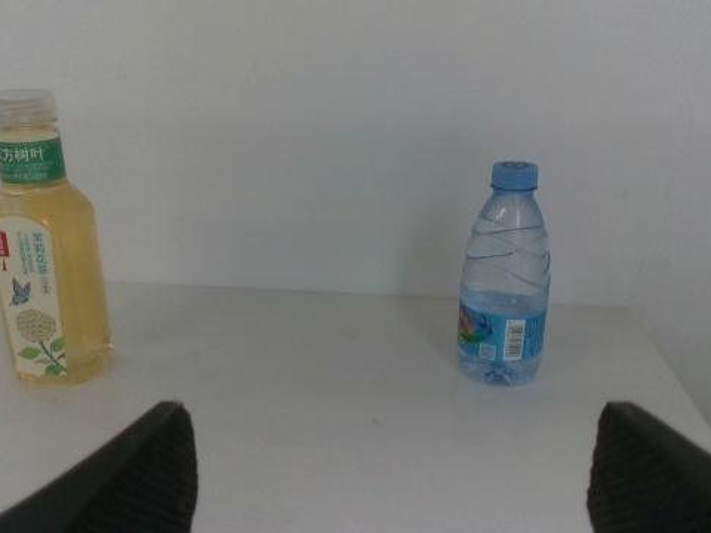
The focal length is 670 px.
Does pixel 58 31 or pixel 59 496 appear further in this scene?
pixel 58 31

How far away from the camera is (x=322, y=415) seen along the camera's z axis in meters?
0.466

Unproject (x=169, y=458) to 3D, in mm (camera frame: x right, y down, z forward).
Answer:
(-29, 29, 104)

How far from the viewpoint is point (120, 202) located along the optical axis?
661 millimetres

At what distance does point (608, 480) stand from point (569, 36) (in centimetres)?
52.2

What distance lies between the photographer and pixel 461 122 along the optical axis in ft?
1.956

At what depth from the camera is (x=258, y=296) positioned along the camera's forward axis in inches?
25.98

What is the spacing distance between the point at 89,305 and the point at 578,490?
1.153ft

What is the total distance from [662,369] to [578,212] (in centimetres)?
16.1

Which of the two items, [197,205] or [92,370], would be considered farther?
[197,205]

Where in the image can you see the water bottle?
[504, 274]

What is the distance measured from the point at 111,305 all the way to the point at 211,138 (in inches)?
7.16

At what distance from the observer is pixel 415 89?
58.9cm

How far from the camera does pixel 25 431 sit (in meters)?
0.443

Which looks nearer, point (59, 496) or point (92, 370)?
point (59, 496)

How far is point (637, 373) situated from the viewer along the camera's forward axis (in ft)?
1.726

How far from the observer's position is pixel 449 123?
0.598 m

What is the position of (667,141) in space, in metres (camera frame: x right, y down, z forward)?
(0.272, -0.109, 0.584)

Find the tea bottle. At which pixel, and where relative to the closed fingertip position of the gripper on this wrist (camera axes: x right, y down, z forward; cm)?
[39, 245], offset (-21.7, -4.6, 32.9)
